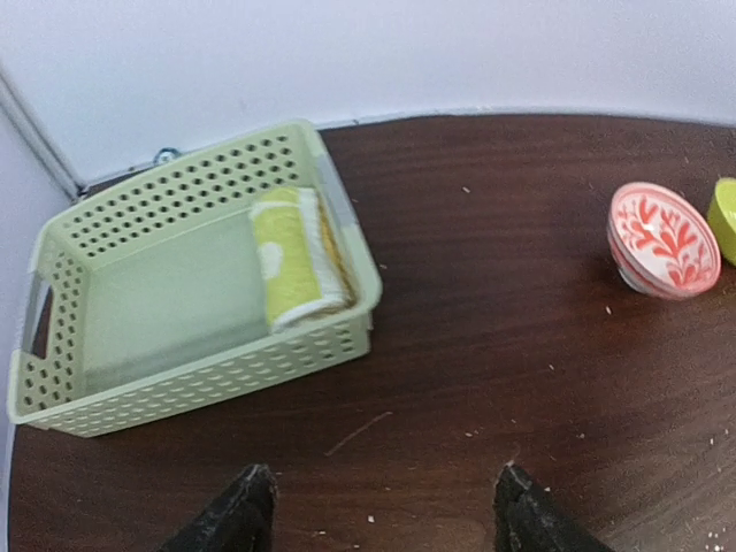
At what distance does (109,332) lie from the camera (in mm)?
309

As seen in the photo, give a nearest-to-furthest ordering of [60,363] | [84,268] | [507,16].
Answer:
[60,363], [84,268], [507,16]

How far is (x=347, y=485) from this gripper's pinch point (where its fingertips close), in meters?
0.168

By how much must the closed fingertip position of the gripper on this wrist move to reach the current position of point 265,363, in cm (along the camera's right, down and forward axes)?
(-7.4, -0.3, 14.7)

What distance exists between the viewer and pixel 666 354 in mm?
264

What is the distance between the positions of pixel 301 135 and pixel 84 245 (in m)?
0.261

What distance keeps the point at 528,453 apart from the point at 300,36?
466 millimetres

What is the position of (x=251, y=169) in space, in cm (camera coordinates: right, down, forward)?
(-12.1, -11.3, 34.6)

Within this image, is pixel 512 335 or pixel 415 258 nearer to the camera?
pixel 512 335

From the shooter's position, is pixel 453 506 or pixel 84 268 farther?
pixel 84 268

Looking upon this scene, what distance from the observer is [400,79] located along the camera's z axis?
1.422 ft

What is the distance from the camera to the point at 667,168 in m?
0.384

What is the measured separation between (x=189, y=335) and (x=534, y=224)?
0.330 meters

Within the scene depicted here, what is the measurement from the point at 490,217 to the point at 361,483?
0.844 ft

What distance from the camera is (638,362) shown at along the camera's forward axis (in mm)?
265

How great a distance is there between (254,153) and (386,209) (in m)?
0.137

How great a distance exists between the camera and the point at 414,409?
264 mm

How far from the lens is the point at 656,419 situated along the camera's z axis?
239 mm

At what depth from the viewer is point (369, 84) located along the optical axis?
43.6cm

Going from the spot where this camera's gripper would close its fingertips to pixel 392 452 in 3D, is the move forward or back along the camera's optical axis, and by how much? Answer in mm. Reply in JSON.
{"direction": "forward", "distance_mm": 156}

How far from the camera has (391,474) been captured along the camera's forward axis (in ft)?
0.791

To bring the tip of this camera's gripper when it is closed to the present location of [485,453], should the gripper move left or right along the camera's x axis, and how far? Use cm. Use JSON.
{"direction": "right", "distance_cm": 7.3}

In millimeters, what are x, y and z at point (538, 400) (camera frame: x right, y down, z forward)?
(118, 83, 259)

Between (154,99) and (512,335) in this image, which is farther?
(154,99)

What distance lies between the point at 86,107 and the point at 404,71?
1.400 feet

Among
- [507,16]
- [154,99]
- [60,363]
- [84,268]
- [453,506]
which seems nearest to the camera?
[453,506]

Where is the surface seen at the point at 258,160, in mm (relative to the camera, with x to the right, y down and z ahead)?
(-115, -122, 345)
